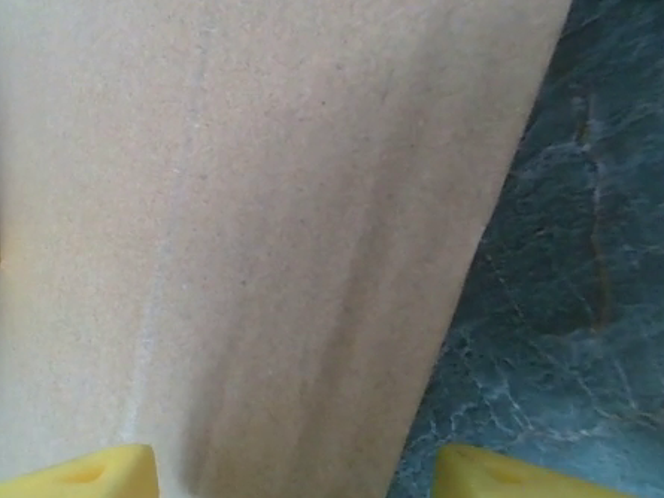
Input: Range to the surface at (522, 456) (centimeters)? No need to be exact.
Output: 12 centimeters
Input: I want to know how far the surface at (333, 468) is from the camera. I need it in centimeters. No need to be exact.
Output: 9 centimeters
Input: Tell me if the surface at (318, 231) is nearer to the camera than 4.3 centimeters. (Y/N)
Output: N
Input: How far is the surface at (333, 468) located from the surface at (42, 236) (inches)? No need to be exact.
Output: 4 inches
